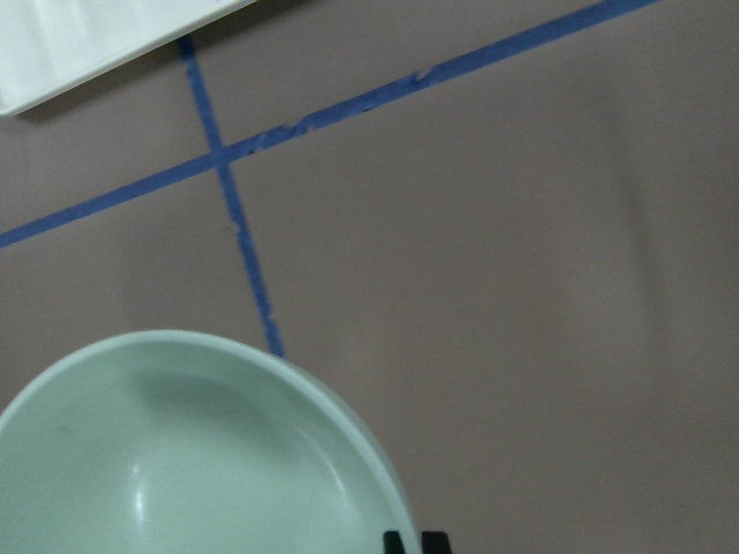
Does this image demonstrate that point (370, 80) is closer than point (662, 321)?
No

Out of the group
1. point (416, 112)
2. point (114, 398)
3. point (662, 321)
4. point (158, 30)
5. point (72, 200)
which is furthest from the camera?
point (72, 200)

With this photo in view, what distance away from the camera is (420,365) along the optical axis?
0.303 meters

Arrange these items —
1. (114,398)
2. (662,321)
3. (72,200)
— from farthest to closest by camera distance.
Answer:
(72,200) → (662,321) → (114,398)

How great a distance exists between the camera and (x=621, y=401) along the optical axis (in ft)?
0.906

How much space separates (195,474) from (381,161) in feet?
0.610

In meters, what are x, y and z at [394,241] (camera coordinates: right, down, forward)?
(0.013, -0.019, 0.302)

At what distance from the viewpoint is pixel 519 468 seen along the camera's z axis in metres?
0.293

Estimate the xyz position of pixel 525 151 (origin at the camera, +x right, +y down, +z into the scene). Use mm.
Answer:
(81, -65, 279)

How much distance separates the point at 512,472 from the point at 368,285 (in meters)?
0.130

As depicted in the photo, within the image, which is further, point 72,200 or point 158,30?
point 72,200

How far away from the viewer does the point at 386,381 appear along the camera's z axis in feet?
1.014

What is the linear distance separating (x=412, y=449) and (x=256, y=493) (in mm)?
134

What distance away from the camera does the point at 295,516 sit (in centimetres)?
19.1

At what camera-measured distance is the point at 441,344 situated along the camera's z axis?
299 millimetres

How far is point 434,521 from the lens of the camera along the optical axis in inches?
12.09

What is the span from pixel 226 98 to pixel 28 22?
15.7 centimetres

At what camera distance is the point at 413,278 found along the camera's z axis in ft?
0.985

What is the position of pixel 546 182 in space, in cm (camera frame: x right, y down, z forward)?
(9.1, -4.8, 27.8)

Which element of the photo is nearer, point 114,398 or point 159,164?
point 114,398

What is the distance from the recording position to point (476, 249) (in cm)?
29.0

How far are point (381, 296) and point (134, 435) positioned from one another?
0.496ft

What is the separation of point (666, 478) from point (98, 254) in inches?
14.31
